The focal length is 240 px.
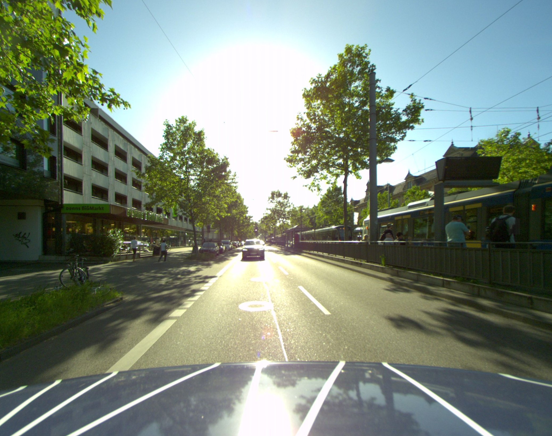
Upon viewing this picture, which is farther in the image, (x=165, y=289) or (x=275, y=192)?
(x=275, y=192)

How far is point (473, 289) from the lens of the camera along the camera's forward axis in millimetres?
5687

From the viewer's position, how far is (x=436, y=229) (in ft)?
25.0

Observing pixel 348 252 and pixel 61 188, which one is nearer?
pixel 348 252

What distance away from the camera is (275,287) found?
8.45 meters

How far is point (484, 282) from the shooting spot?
18.1ft

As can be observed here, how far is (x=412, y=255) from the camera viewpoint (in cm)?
795

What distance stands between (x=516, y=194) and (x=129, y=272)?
54.0 feet

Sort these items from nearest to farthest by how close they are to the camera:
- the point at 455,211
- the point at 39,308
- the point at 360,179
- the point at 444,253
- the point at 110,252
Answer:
the point at 39,308 < the point at 444,253 < the point at 455,211 < the point at 110,252 < the point at 360,179

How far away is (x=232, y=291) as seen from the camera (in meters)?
7.86

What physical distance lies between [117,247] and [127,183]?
660 inches

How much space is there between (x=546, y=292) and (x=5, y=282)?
15.7m

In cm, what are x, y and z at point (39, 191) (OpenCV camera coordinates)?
(-1484, -163, 1447)

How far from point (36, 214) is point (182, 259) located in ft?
33.5

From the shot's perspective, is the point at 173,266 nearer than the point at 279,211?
Yes

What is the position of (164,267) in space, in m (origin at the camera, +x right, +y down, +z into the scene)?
(-6.87, 3.06, 14.21)

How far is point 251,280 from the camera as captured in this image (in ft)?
32.0

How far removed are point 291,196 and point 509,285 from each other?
46.3m

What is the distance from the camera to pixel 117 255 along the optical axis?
54.1 feet

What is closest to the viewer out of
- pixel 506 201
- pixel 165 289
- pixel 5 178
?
pixel 165 289

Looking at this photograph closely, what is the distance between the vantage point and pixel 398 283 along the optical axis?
7971 millimetres

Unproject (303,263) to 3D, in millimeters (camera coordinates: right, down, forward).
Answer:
(1792, 3095, 16127)

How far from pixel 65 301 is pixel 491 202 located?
44.9 ft
